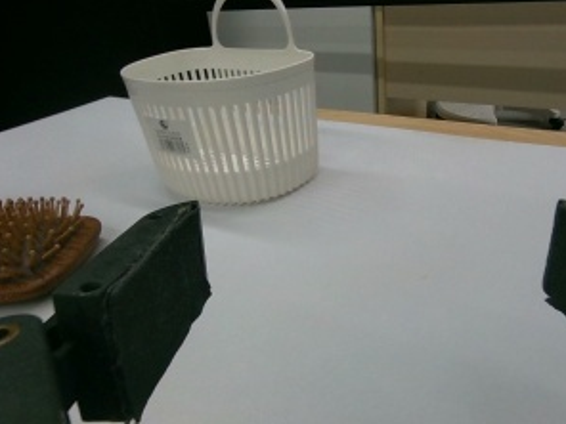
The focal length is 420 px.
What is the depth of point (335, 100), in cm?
164.4
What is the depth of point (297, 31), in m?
1.576
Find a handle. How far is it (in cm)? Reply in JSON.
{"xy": [291, 42], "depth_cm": 34.1}
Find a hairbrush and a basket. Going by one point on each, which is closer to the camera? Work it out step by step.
Hairbrush: pixel (12, 245), depth ≈ 24.8 cm
Basket: pixel (222, 100), depth ≈ 27.8 cm
Compare the depths: 24.8 < 27.8
Answer: hairbrush
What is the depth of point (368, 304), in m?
0.223
